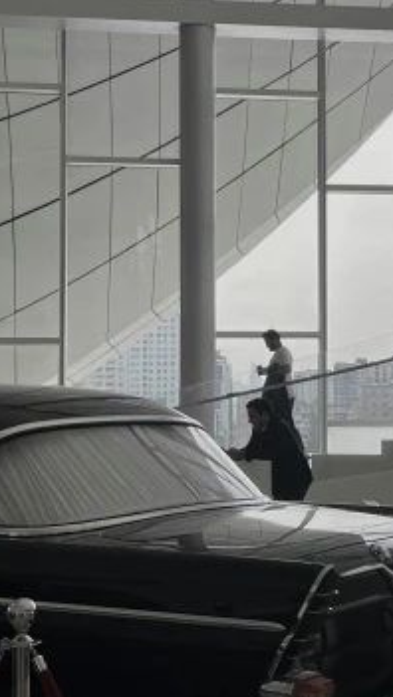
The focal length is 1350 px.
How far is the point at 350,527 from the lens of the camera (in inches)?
187

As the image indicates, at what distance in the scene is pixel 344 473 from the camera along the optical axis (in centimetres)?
1243

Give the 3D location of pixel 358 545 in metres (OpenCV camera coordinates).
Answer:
(0.53, 0.64, 4.38)

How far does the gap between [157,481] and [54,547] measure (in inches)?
31.2

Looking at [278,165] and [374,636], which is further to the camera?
[278,165]

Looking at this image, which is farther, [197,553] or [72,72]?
[72,72]

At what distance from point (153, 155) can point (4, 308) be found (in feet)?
8.09

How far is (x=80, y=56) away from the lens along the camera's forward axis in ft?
51.8

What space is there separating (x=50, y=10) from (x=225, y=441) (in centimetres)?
527

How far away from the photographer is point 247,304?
610 inches

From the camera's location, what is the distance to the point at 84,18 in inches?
573

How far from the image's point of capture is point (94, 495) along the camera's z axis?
4.80 meters

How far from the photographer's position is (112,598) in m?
4.16

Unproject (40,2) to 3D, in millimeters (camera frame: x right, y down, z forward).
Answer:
(-1667, -3712, 14537)

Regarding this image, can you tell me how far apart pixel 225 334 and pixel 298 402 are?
3.23m

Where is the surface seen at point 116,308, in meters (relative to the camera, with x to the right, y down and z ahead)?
(-0.92, -0.46, 15.64)

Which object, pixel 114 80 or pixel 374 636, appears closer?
pixel 374 636

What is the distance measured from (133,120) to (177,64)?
0.82 meters

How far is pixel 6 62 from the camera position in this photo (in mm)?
15736

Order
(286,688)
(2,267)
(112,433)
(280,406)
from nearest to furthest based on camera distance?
(286,688)
(112,433)
(280,406)
(2,267)

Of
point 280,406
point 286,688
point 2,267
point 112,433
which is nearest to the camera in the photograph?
point 286,688

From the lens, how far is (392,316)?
15.7m

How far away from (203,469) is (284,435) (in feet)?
18.5
